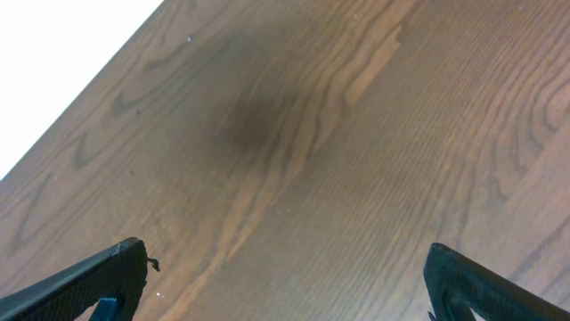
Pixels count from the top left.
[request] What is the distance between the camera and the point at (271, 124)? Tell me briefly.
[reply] 35.6 centimetres.
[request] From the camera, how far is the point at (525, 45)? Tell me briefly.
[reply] 31.5 centimetres from the camera.
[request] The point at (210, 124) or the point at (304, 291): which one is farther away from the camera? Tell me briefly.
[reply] The more distant is the point at (210, 124).
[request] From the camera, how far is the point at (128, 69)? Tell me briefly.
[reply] It's about 43.2 centimetres away.
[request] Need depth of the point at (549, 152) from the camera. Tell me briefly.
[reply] 28.2 centimetres or so.
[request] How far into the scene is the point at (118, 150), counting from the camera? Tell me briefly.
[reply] About 39.5 centimetres.
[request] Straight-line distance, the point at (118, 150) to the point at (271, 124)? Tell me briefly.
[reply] Around 21.7 centimetres.
